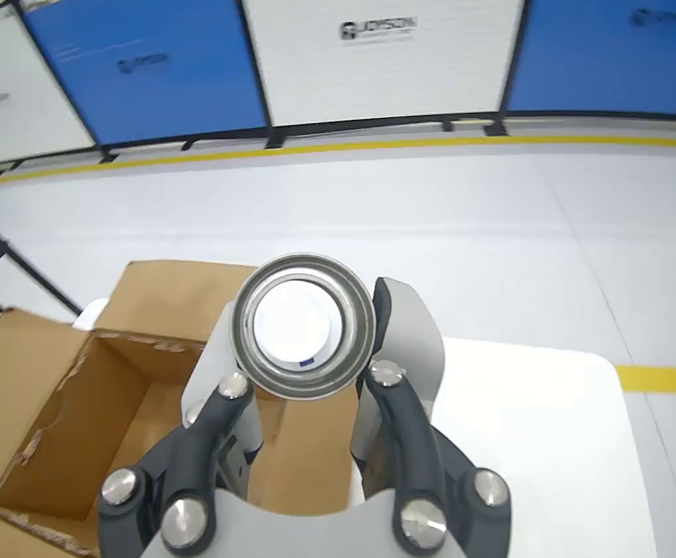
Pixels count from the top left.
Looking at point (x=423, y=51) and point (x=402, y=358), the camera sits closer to point (x=402, y=358).
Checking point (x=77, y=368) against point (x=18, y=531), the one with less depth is point (x=18, y=531).
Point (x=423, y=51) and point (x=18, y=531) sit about 8 ft from each other.
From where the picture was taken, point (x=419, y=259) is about 5 ft away.
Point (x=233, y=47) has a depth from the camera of 6 ft.
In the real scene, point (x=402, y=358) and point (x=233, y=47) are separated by 8 ft, point to point.
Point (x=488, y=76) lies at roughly 6 ft from the camera.
